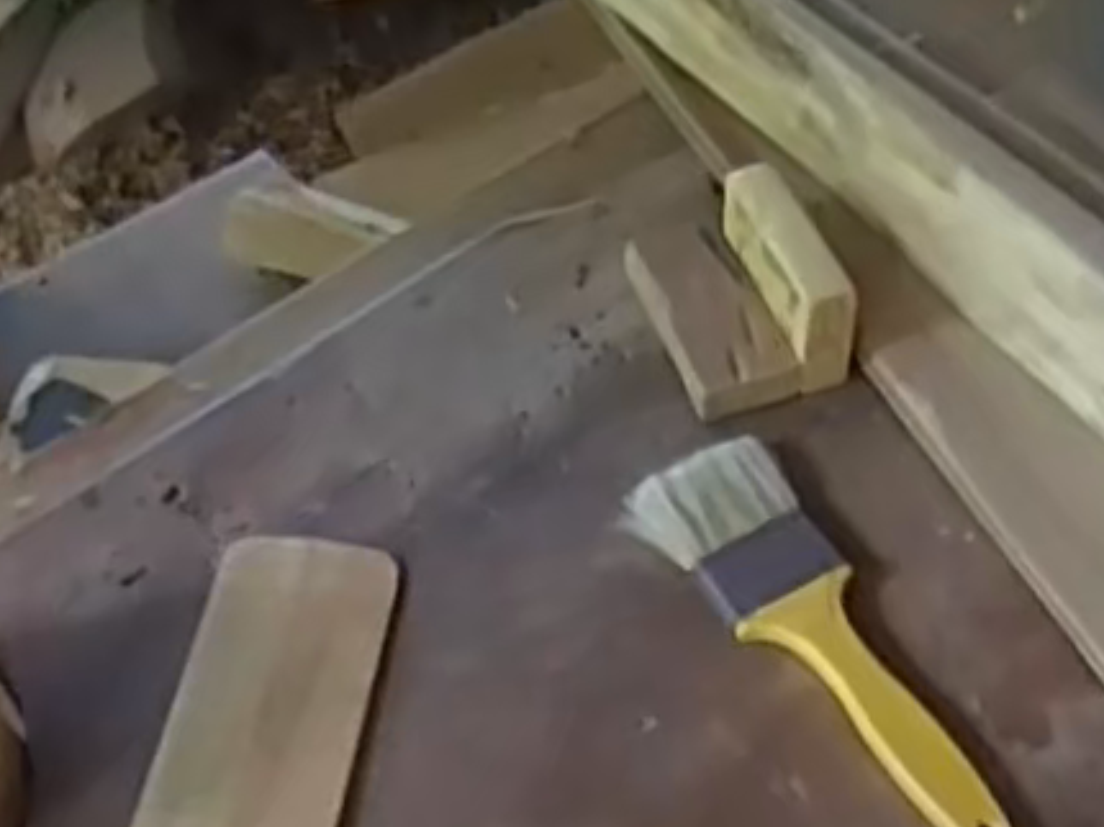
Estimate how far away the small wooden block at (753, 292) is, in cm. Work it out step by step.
Edges: (728, 172), (836, 385)
Real span ~ 8.8 cm
Span in the image = sqrt((836 - 728)**2 + (385 - 172)**2) = 239 px
Focal length ~ 1570 px
Depth = focal length * real span / span in the image = 1570 * 8.8 / 239 = 57.8 cm
